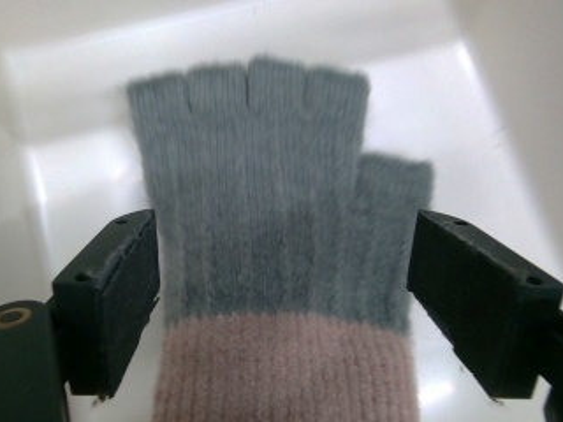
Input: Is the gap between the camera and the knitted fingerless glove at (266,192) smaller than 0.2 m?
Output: yes
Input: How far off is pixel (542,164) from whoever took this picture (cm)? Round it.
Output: It's about 18 cm away.
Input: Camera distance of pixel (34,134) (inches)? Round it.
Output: The depth is 6 in.
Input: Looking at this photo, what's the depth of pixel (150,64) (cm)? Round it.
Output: 17 cm.
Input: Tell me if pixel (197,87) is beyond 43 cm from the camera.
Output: no
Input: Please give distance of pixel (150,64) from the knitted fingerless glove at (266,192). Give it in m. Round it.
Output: Just about 0.08 m.
